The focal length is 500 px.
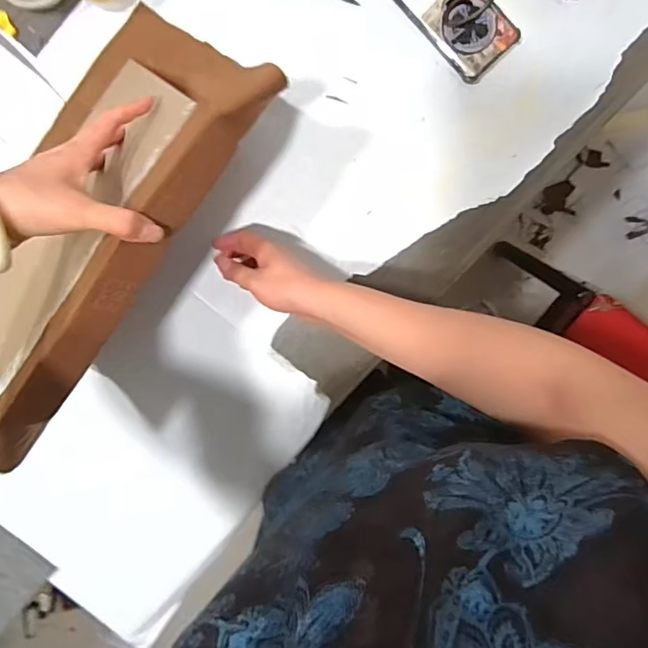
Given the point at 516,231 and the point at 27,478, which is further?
the point at 516,231

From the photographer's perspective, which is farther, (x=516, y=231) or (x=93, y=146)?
(x=516, y=231)

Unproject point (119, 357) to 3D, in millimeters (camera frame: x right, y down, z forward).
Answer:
(-259, 39, 652)

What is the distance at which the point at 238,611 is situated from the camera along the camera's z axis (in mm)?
276

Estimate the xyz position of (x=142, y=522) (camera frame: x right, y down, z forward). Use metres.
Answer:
(-0.246, 0.263, 0.726)

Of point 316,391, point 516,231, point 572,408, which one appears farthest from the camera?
point 516,231

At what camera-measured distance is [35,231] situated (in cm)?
34.1

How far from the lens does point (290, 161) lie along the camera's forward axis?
1.961ft

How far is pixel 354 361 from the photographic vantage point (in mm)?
656

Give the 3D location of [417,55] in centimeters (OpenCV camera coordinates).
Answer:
(11.1, -31.6, 55.7)

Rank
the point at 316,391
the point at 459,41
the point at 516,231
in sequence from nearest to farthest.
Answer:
the point at 459,41
the point at 316,391
the point at 516,231

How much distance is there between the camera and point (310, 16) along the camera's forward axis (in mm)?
553

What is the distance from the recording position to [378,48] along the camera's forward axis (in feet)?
1.838

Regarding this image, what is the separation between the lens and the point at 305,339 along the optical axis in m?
0.650

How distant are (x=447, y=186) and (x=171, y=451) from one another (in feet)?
1.632

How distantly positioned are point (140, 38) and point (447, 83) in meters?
0.367

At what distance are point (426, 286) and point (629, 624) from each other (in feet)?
1.547

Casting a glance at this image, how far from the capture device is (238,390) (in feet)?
2.207

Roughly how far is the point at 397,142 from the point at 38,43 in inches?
17.68

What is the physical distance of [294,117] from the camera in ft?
1.909

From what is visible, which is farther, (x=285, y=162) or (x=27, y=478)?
(x=27, y=478)

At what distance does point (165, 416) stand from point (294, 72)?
467mm

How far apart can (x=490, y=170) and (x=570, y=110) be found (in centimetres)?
12.0
